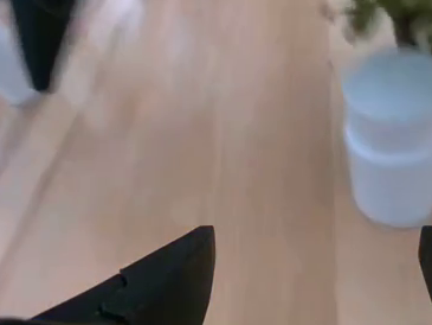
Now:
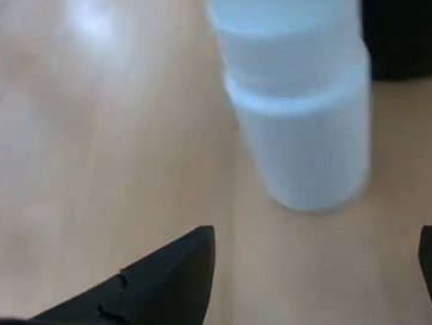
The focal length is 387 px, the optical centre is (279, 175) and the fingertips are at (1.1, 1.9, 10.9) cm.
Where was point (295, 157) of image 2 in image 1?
[387, 190]
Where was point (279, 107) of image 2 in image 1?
[383, 158]
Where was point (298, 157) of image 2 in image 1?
[390, 189]
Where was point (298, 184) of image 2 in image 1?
[385, 207]
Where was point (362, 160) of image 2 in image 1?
out of view
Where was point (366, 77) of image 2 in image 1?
out of view
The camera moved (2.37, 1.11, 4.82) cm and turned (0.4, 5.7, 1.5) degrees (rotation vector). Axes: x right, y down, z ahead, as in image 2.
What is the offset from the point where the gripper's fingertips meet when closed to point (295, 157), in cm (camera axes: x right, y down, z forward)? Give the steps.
In image 1: (387, 190)
Lens distortion: small
Without the rotation = (387, 190) rotated by (-0.4, -5.7, -1.5) degrees = (347, 190)
Parallax in x = 347 - 295 = 52 px
Pixels from centre = 347 - 279 = 68 px
Depth = (focal length * move right - pixels from centre * move ahead) / parallax = (387 * 2.37 - 68 * 4.82) / 52 = (917.19 - 327.76) / 52 = 589.43 / 52 = 11.3 cm
Right of the camera = (x - centre x) * depth / focal length = (295 - 279) * 11.3 / 387 = 0.5 cm
Down from the camera = (y - centre y) * depth / focal length = (157 - 175) * 11.3 / 387 = -0.5 cm
From the fingertips = (right, down, depth) - fingertips = (0.5, -0.5, 11.3) - (1.1, 1.9, 10.9) = (-0.6, -2.4, 0.4) cm
Between the fingers? no
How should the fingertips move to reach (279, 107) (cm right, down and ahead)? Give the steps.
In image 1: (383, 158)
Lens distortion: small
Without the rotation = (383, 158) rotated by (-0.4, -5.7, -1.5) degrees = (342, 159)
Parallax in x = 342 - 279 = 63 px
Pixels from centre = 342 - 279 = 63 px
Depth = (focal length * move right - pixels from centre * move ahead) / parallax = (387 * 2.37 - 63 * 4.82) / 63 = (917.19 - 303.66) / 63 = 613.53 / 63 = 9.7 cm
Right of the camera = (x - centre x) * depth / focal length = (279 - 279) * 9.7 / 387 = 0.0 cm
Down from the camera = (y - centre y) * depth / focal length = (107 - 175) * 9.7 / 387 = -1.7 cm
From the fingertips = (right, down, depth) - fingertips = (0.0, -1.7, 9.7) - (1.1, 1.9, 10.9) = (-1.1, -3.6, -1.2) cm
Between the fingers? no
